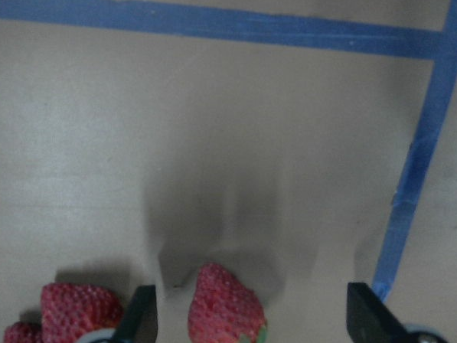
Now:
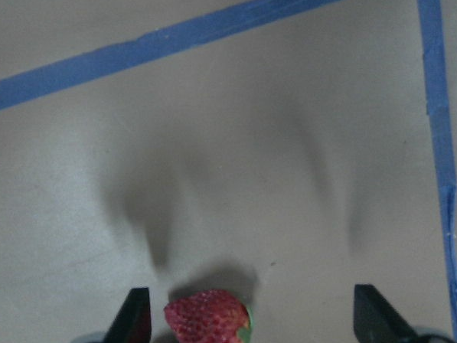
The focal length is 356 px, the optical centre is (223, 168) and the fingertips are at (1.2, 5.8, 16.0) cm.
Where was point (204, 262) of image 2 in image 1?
[106, 257]
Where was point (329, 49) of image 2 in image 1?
[318, 96]
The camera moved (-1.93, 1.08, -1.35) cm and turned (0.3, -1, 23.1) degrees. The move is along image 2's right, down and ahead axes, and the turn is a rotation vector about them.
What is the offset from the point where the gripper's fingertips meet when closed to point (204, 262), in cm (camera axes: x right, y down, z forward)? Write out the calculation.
Same point in image 1: (106, 257)
Lens distortion: small
Corrected for the turn = (106, 257) rotated by (-0.3, 1, -23.1) degrees = (157, 296)
Disparity in x = 157 - 204 = -47 px
Pixels from centre = 157 - 223 = -66 px
Depth = (focal length × move right - pixels from centre × move ahead) / disparity = (356 × (-1.93) - (-66) × (-1.35)) / (-47) = (-687.08 - 89.1) / (-47) = -776.18 / (-47) = 16.5 cm
Right of the camera = (x - centre x) × depth / focal length = (204 - 223) × 16.5 / 356 = -0.9 cm
Down from the camera = (y - centre y) × depth / focal length = (262 - 168) × 16.5 / 356 = 4.4 cm
Offset = (right, down, depth) - fingertips = (-0.9, 4.4, 16.5) - (1.2, 5.8, 16.0) = (-2.1, -1.4, 0.5) cm
Is that point where the fingertips would close? maybe
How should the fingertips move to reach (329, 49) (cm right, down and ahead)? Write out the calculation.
Same point in image 1: (318, 96)
Lens distortion: small
Corrected for the turn = (318, 96) rotated by (-0.3, 1, -23.1) degrees = (289, 65)
Disparity in x = 289 - 329 = -40 px
Pixels from centre = 289 - 223 = 66 px
Depth = (focal length × move right - pixels from centre × move ahead) / disparity = (356 × (-1.93) - 66 × (-1.35)) / (-40) = (-687.08 - (-89.1)) / (-40) = -597.98 / (-40) = 14.9 cm
Right of the camera = (x - centre x) × depth / focal length = (329 - 223) × 14.9 / 356 = 4.4 cm
Down from the camera = (y - centre y) × depth / focal length = (49 - 168) × 14.9 / 356 = -5.0 cm
Offset = (right, down, depth) - fingertips = (4.4, -5.0, 14.9) - (1.2, 5.8, 16.0) = (3.2, -10.8, -1.1) cm
Is that point where the fingertips would close? no
